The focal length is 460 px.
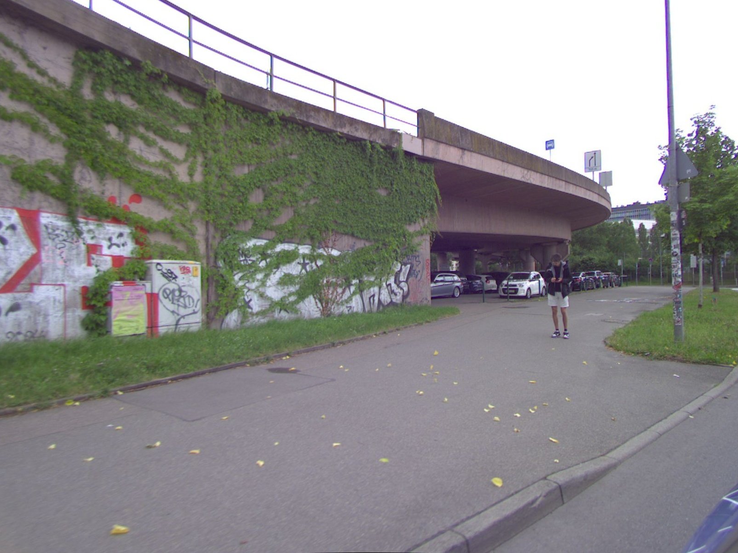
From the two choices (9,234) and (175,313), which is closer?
(9,234)

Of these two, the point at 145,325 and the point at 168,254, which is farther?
the point at 168,254

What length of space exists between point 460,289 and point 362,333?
56.8 ft

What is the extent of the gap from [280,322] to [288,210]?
10.8 ft

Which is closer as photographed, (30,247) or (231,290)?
(30,247)

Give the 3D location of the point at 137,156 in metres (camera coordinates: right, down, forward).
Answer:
(-4.47, -2.23, 8.80)

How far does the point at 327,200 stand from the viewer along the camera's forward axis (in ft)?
43.7

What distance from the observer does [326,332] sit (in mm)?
9014

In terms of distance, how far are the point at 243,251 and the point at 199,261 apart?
1485 millimetres

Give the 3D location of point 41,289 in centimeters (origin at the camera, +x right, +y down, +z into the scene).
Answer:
(-526, 20, 736)

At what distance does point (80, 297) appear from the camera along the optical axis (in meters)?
7.88

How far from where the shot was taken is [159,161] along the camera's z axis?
926 centimetres

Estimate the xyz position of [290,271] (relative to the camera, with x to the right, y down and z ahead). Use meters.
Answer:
(-2.10, -0.14, 12.30)

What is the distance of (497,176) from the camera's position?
22.6 meters

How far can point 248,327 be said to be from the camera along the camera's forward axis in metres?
9.69

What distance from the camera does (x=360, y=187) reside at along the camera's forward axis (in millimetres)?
14439

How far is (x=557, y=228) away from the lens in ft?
134

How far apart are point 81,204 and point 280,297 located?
17.0 feet

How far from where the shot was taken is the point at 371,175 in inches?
578

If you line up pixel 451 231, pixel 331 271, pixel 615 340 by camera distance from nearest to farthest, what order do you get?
pixel 615 340
pixel 331 271
pixel 451 231

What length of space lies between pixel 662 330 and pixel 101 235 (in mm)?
11356

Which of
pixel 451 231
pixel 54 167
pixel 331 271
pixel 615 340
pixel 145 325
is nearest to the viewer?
pixel 54 167

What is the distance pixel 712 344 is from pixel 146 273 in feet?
34.8
